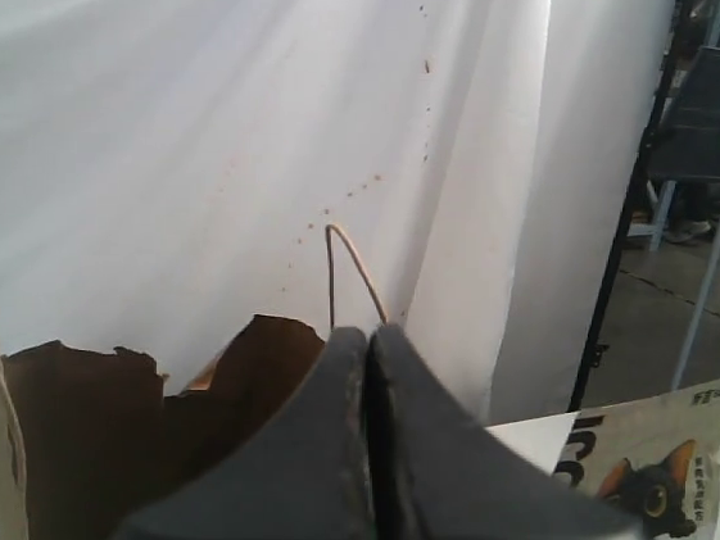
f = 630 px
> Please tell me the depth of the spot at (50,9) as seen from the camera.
60 cm
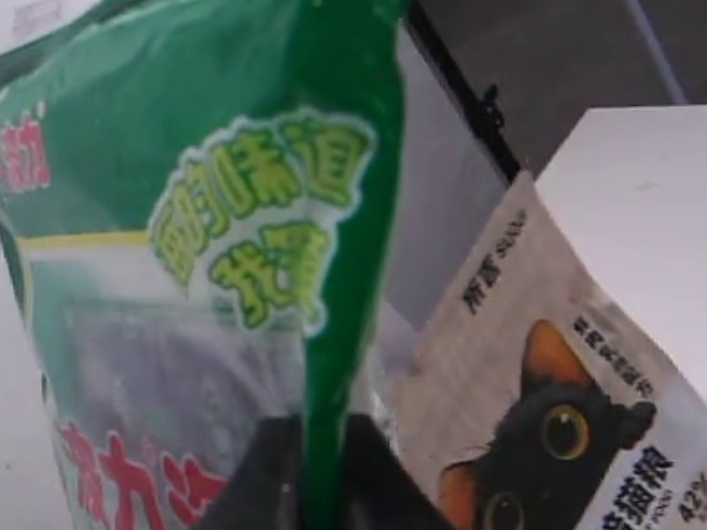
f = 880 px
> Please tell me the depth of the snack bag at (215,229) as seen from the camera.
12 cm
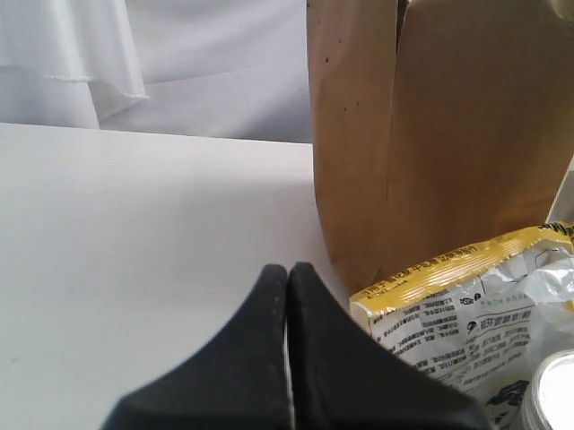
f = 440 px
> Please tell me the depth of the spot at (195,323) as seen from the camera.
37 cm
